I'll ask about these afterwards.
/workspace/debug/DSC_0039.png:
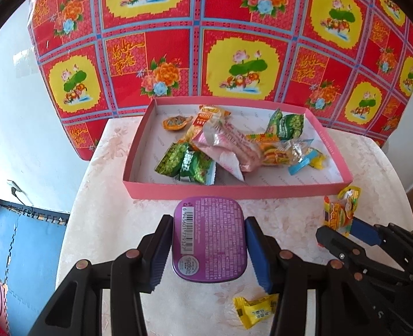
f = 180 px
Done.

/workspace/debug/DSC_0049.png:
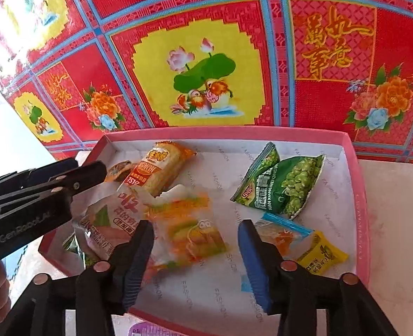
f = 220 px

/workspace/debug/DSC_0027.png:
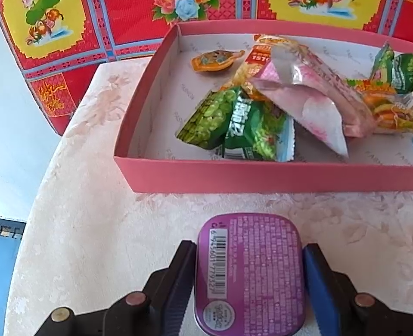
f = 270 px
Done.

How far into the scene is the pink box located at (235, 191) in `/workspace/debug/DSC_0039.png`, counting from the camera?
17.2 cm, roughly.
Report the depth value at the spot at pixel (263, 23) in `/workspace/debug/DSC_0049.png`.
It's 12.1 cm away.
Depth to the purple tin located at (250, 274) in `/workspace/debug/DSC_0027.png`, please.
Somewhere near 10.1 cm.
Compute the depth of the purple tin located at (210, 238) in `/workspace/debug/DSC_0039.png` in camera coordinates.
Depth: 10.3 cm.
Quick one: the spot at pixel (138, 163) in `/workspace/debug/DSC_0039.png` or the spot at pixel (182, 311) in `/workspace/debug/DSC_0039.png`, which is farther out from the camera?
The spot at pixel (138, 163) in `/workspace/debug/DSC_0039.png` is further away.
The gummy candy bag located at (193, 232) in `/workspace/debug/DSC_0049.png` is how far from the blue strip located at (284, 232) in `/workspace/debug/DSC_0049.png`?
Around 6.5 cm, point to point.
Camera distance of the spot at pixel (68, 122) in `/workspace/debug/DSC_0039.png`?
The depth is 27.8 cm.
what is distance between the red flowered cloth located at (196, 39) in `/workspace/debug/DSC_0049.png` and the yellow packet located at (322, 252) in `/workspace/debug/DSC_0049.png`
About 17.9 cm, straight-line.
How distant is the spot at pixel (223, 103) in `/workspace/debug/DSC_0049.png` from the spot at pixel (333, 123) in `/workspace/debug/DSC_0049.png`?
Best guess: 10.4 cm.
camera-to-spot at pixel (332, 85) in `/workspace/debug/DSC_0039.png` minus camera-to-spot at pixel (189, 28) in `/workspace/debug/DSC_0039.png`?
It's 5.5 cm deeper.
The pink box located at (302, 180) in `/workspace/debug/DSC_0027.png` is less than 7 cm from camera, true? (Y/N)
N.
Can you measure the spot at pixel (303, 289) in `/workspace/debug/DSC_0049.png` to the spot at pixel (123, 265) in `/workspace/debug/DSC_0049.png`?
I'd say 6.8 cm.
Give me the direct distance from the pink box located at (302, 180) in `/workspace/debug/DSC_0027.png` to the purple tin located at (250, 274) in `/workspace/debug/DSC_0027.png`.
About 5.6 cm, straight-line.
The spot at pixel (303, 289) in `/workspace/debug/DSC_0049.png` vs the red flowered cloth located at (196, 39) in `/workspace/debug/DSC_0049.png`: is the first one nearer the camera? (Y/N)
Y.
